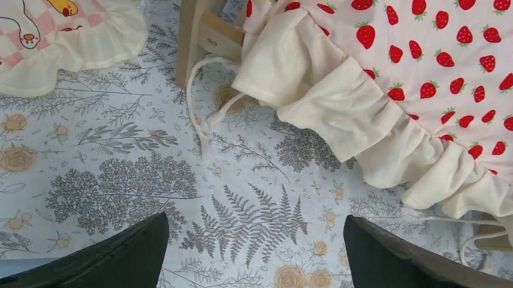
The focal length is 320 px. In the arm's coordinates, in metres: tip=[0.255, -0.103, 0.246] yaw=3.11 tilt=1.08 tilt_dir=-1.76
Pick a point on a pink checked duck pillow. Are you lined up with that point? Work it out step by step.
Pink checked duck pillow: at (13, 40)
Where the gripper would land if lowered vertically: (201, 235)
Offset right in the image ≈ -0.185 m
Offset up in the image ≈ 0.172 m
Image right, in the arm's axes = (cos(yaw), sin(yaw)) = (cos(3.11), sin(3.11)) = (-1.000, 0.032)
Image up, in the arm's axes = (-sin(yaw), cos(yaw)) = (-0.032, -1.000)
Move = offset right × image right + offset up × image up = -0.185 × (-1.000, 0.032) + 0.172 × (-0.032, -1.000) = (0.179, -0.178) m
Target = tip + move = (0.255, -0.103) + (0.179, -0.178) = (0.434, -0.281) m
Length of the move = √(0.179² + (-0.178)²) = 0.252 m
Lined up (within 0.02 m)? 0.252 ≥ 0.02, so no
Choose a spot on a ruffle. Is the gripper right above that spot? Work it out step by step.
Ruffle: at (298, 74)
Where the gripper would land if lowered vertically: (201, 235)
Offset right in the image ≈ 0.052 m
Offset up in the image ≈ 0.121 m
Image right, in the arm's axes = (cos(yaw), sin(yaw)) = (cos(3.11), sin(3.11)) = (-1.000, 0.032)
Image up, in the arm's axes = (-sin(yaw), cos(yaw)) = (-0.032, -1.000)
Move = offset right × image right + offset up × image up = 0.052 × (-1.000, 0.032) + 0.121 × (-0.032, -1.000) = (-0.056, -0.119) m
Target = tip + move = (0.255, -0.103) + (-0.056, -0.119) = (0.199, -0.222) m
Length of the move = √((-0.056)² + (-0.119)²) = 0.132 m
Lined up (within 0.02 m)? 0.132 ≥ 0.02, so no
